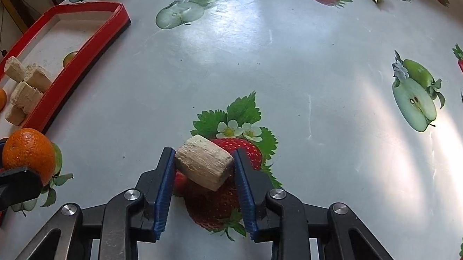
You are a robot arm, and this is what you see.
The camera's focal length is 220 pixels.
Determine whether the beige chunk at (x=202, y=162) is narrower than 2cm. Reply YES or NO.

NO.

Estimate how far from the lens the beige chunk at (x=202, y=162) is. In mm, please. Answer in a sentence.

Seen from the camera, the beige chunk at (x=202, y=162) lies at a depth of 111mm.

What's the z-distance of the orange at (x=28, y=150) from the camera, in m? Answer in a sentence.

Along the camera's viewing axis, the orange at (x=28, y=150) is 0.084m out.

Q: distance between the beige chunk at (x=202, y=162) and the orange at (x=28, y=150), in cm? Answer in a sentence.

Taking depth into account, the beige chunk at (x=202, y=162) and the orange at (x=28, y=150) are 9.7cm apart.

